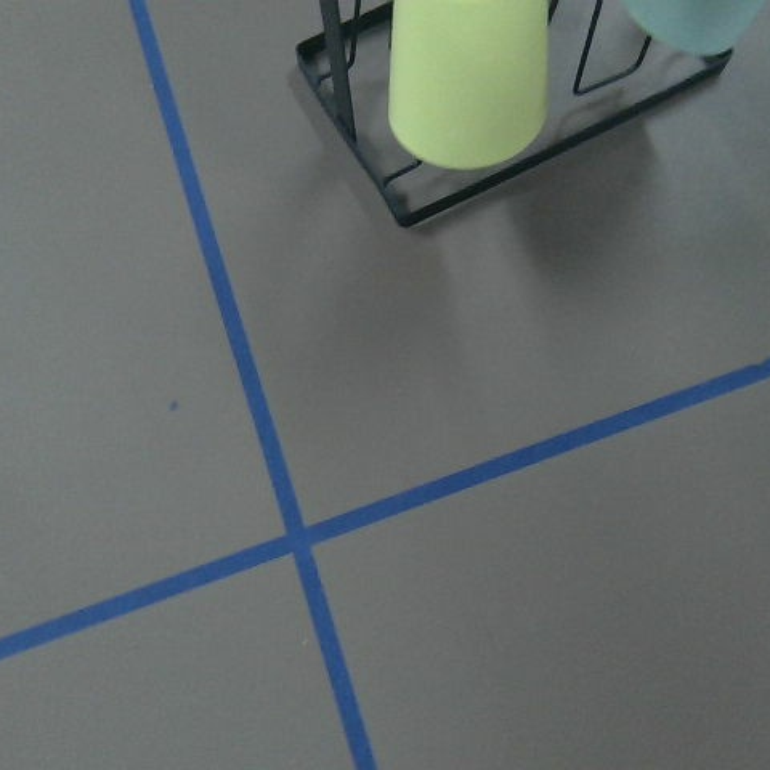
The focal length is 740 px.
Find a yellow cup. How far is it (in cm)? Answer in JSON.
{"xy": [467, 56], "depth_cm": 29.0}
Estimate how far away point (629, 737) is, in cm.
38.5
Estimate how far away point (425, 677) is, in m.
0.391
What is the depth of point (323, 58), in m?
0.486
